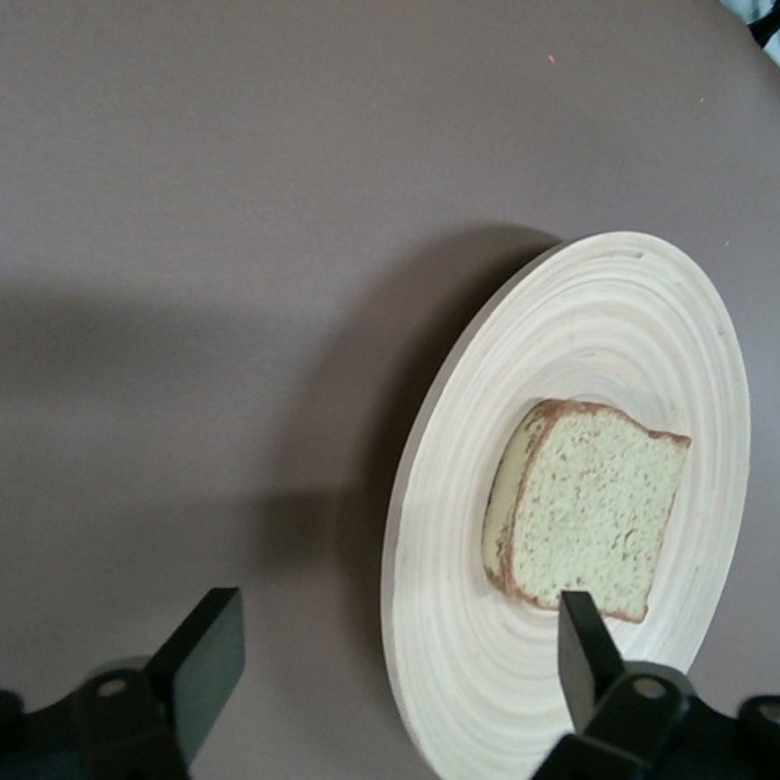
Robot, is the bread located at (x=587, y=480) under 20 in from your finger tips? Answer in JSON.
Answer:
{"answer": true}
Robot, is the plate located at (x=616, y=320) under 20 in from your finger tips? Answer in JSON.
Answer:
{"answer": true}
